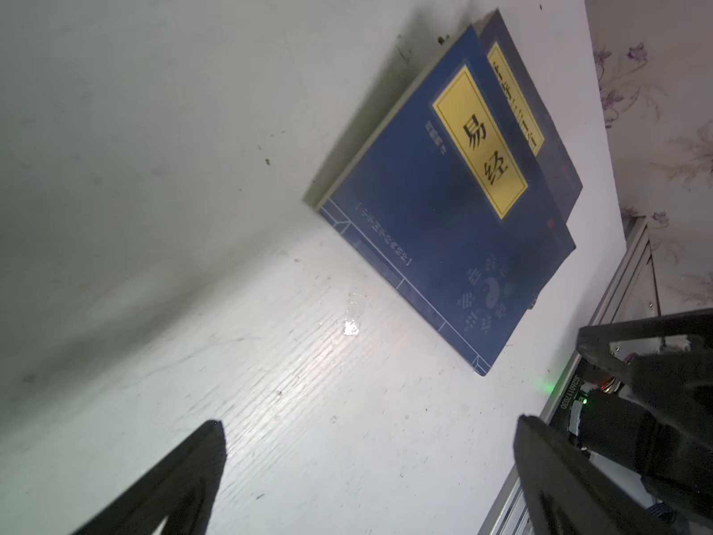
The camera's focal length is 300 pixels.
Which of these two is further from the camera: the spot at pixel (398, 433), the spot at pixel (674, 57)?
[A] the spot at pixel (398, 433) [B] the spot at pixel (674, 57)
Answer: B
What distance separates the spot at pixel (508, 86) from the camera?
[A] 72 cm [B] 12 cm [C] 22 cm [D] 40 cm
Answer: C
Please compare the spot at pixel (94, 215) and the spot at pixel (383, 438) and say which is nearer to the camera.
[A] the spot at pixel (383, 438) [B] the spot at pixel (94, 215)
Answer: B
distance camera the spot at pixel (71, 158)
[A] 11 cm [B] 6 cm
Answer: A
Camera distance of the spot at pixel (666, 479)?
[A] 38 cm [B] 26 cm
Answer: B
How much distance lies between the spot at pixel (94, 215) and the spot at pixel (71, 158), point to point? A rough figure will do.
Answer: 2 cm
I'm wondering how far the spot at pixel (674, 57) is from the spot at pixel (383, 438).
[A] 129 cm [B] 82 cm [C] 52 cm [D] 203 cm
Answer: C
